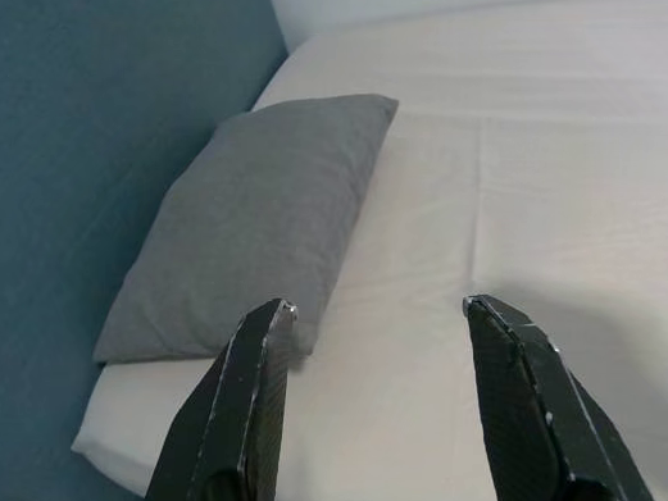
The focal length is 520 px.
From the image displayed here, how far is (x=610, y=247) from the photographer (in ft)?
1.674

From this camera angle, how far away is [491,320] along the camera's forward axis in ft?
0.311

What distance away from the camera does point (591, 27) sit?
0.809 meters

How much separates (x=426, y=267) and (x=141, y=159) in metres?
0.365

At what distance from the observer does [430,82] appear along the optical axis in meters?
0.804

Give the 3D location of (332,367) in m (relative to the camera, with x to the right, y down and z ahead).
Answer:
(-0.001, 0.113, 0.508)

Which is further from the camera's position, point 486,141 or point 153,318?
point 486,141

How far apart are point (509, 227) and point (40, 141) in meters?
0.478

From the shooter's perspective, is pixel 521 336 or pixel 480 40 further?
pixel 480 40

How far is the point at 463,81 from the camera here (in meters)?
0.789

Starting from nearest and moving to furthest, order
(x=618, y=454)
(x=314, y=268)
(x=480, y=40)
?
1. (x=618, y=454)
2. (x=314, y=268)
3. (x=480, y=40)

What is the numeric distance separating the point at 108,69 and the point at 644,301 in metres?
0.591

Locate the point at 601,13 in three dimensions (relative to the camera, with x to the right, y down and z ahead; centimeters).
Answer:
(42.1, -37.3, 82.8)

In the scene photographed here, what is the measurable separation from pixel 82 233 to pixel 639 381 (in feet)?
1.783

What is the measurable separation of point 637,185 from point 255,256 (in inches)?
16.14

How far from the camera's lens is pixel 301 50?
38.35 inches

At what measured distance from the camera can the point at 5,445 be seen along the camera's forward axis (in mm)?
492

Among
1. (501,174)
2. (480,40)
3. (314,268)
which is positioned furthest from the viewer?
(480,40)

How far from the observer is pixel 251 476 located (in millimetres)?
72

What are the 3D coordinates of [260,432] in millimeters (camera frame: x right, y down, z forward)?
(-11, 27, 78)

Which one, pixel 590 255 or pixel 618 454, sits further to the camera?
pixel 590 255

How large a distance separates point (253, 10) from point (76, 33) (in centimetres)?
40.7

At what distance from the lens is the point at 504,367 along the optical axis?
0.086 m
